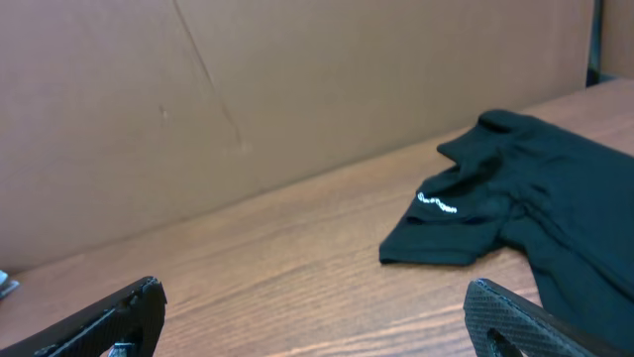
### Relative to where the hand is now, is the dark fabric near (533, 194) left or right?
Right

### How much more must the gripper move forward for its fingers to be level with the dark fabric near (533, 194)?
9.4 in

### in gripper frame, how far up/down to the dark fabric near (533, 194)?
3.6 in down

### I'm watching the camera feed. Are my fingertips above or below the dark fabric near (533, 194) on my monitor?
Below

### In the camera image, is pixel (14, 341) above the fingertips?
No

